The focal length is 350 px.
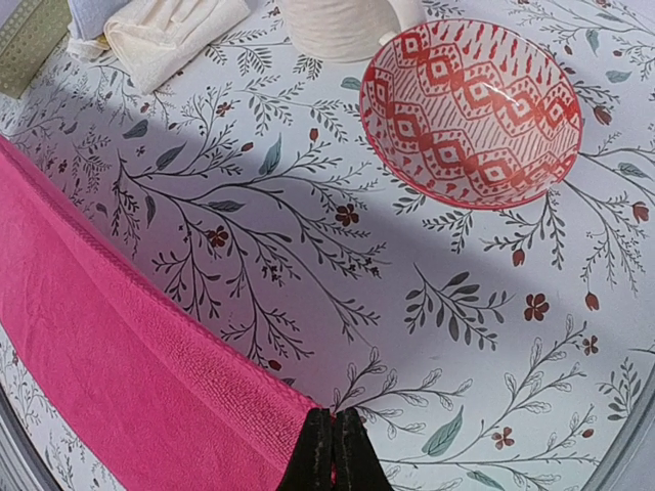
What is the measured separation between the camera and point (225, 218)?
0.769ft

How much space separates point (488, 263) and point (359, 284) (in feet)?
0.254

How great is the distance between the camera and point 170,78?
284 mm

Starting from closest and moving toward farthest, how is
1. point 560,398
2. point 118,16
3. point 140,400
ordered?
point 560,398
point 140,400
point 118,16

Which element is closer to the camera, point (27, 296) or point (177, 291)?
point (177, 291)

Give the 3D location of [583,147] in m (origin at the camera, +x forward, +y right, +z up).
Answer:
(0.186, 0.171, 0.064)

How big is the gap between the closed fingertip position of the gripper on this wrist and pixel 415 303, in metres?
0.113

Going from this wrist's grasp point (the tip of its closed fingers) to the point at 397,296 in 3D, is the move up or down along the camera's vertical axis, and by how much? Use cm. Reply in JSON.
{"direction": "up", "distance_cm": 2.2}

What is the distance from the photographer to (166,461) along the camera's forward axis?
205mm

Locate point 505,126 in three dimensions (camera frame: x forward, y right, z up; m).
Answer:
(0.188, 0.108, 0.072)

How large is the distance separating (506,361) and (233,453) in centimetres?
17.7

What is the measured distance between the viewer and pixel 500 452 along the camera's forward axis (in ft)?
0.531

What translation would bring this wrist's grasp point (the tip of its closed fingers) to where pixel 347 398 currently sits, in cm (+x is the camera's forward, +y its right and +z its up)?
(9.7, 0.9, -3.9)

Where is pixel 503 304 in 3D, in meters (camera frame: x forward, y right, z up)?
(0.181, 0.100, -0.035)

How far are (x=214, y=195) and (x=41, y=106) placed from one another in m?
0.387

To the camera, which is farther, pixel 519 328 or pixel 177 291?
pixel 177 291

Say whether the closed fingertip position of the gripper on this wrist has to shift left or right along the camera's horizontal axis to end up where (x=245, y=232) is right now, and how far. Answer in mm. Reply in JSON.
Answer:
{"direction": "left", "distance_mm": 58}

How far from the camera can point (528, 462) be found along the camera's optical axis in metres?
0.156

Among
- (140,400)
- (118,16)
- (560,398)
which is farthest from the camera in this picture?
(118,16)

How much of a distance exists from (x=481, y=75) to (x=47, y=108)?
518 mm

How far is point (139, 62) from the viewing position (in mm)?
287

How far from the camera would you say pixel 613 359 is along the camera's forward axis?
156 mm

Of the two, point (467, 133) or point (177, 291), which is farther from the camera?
point (177, 291)

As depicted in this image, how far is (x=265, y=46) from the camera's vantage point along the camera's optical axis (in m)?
0.263

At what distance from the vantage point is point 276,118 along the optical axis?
243 mm

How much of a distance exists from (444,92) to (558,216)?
0.346 feet

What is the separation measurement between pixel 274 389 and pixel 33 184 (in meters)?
0.310
